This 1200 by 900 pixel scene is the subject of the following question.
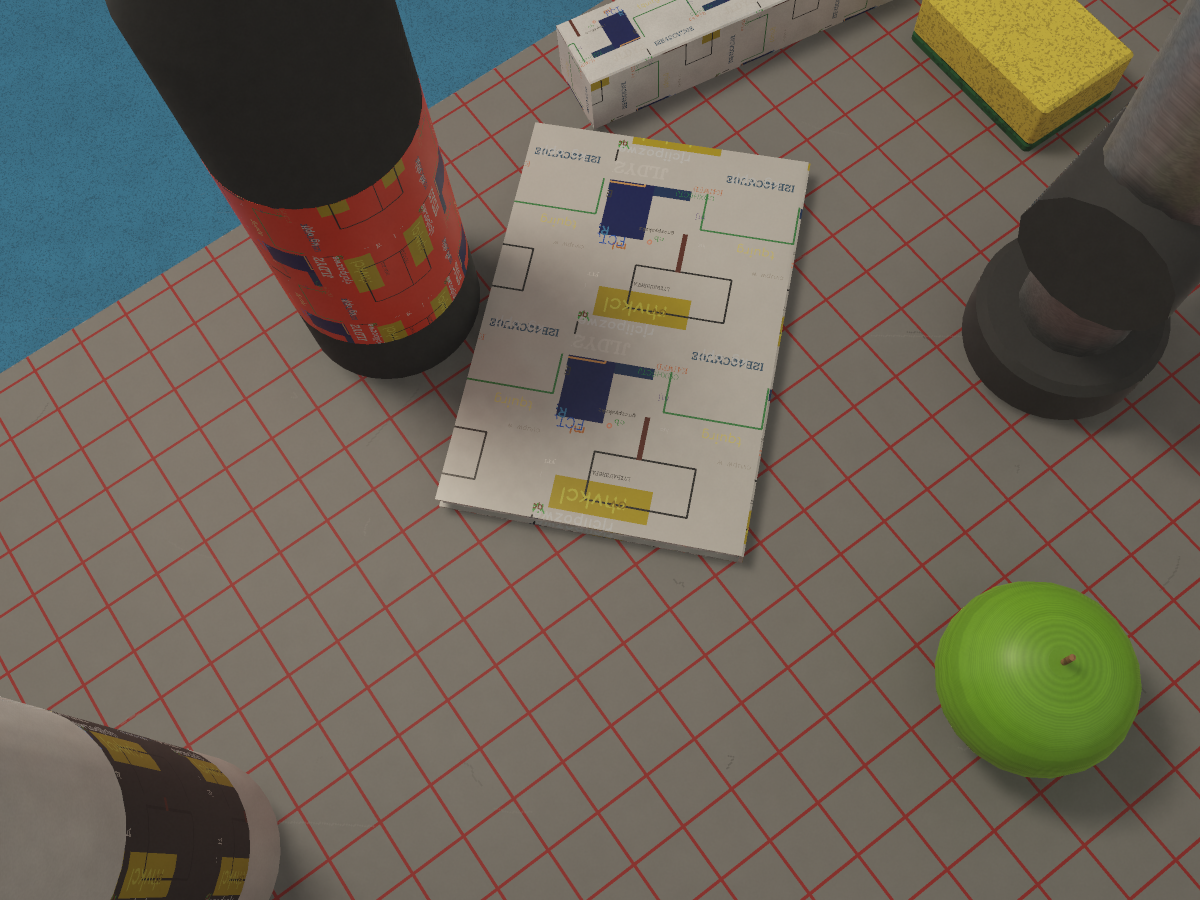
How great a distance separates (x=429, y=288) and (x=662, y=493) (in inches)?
5.51

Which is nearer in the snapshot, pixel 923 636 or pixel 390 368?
pixel 923 636

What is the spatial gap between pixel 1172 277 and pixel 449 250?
29.0 centimetres

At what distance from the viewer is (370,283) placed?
0.488 meters

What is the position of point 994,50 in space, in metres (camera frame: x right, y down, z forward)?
(0.197, -0.200, 0.584)

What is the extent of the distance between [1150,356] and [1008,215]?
110mm

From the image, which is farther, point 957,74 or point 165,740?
point 957,74

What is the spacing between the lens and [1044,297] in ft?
1.660

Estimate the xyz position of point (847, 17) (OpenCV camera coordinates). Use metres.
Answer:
(0.134, -0.235, 0.634)

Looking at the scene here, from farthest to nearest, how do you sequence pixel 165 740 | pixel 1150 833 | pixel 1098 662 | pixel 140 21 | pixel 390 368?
1. pixel 390 368
2. pixel 165 740
3. pixel 1150 833
4. pixel 1098 662
5. pixel 140 21

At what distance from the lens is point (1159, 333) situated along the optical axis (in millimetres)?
527

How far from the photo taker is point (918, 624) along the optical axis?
52.1 cm

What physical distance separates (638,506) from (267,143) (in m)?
0.231

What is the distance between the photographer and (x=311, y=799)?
50.7 cm

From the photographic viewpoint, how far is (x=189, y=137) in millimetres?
412

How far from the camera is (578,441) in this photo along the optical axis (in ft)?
1.794

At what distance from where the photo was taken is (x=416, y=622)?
0.532 metres
